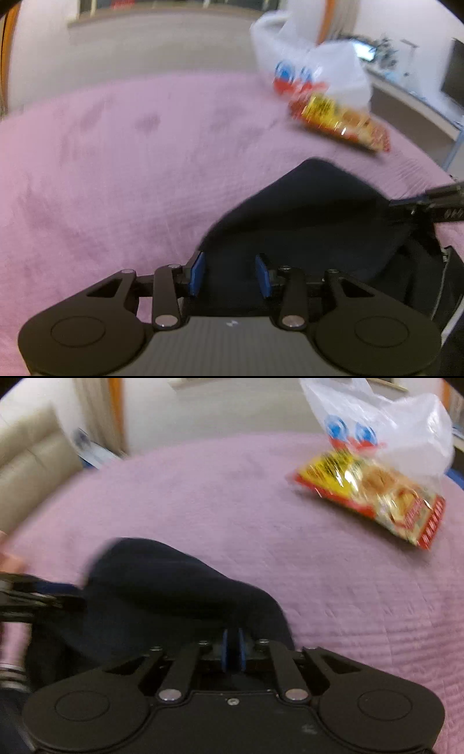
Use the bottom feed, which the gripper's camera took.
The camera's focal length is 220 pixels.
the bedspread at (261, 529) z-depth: 29 centimetres.
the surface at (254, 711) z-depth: 5 centimetres.
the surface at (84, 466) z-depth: 107 centimetres.
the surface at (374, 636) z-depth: 16 centimetres.
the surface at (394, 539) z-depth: 23 centimetres.
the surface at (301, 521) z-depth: 28 centimetres.
